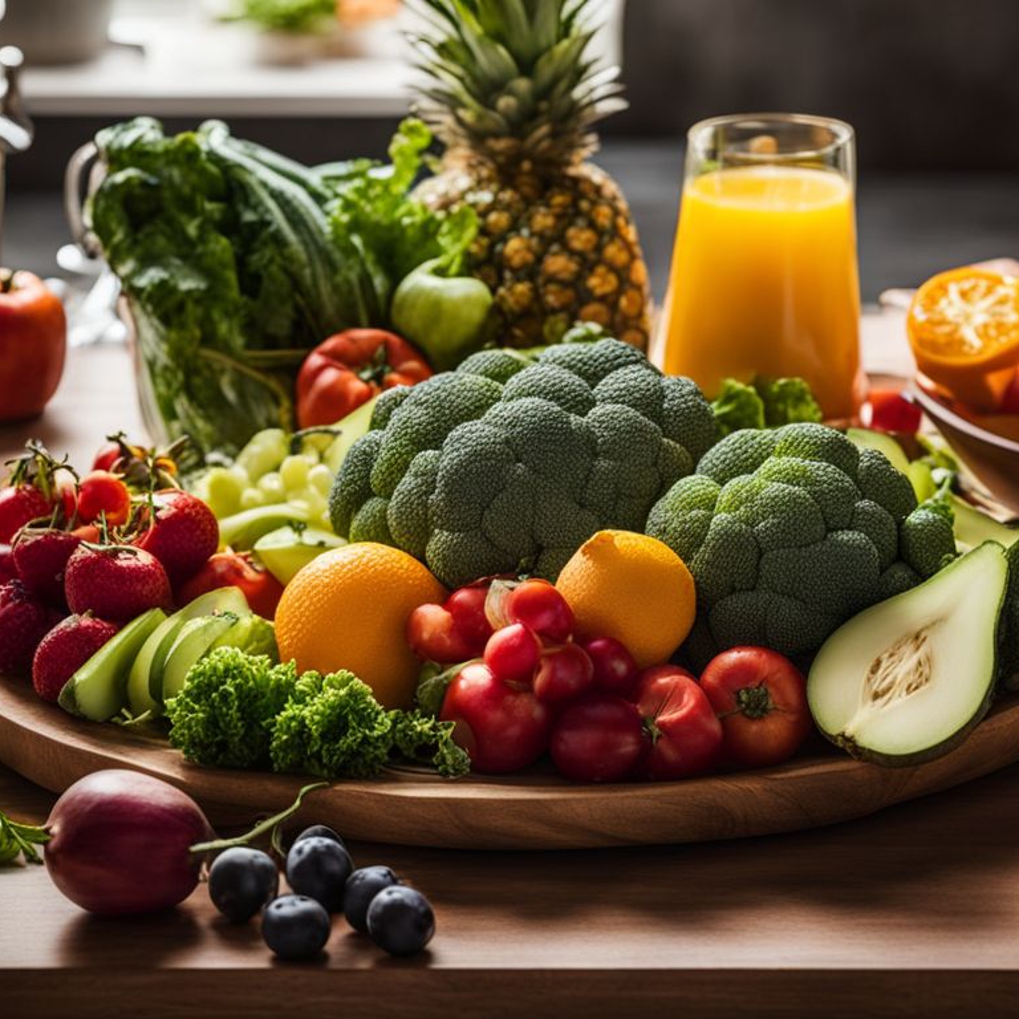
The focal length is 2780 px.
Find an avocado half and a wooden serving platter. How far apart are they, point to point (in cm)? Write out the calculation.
Avocado half: pixel (914, 665), depth ~ 100.4 cm
Wooden serving platter: pixel (540, 798), depth ~ 96.9 cm
Offset across the image ~ 14.2 cm
Depth offset = 100.4 - 96.9 = 3.5 cm
Distance = sqrt(offset across the image**2 + depth offset**2) = sqrt(14.2**2 + 3.5**2) = 14.6 cm
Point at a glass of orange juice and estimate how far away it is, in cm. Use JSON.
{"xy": [768, 258], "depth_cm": 129.5}
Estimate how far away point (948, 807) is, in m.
1.013
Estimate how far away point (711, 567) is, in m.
1.033
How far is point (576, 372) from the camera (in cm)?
112.8
